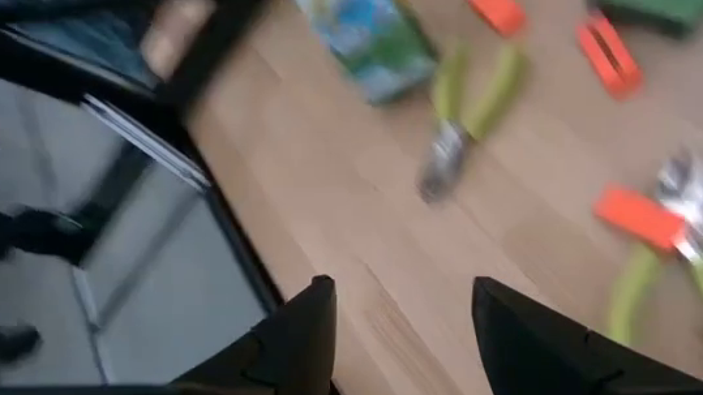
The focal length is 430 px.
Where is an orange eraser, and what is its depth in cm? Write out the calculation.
Position in the image: (634, 213)
Edges: (632, 233), (650, 200)
Size in the image = sqrt((650 - 632)^2 + (233 - 200)^2) = 38 px
True size ≈ 2.2 cm
Distance from the camera = focal length * true size / size in the image = 430 * 2.2 / 38 = 24.9 cm
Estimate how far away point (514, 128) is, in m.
0.322
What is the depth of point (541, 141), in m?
0.310
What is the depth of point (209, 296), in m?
0.475
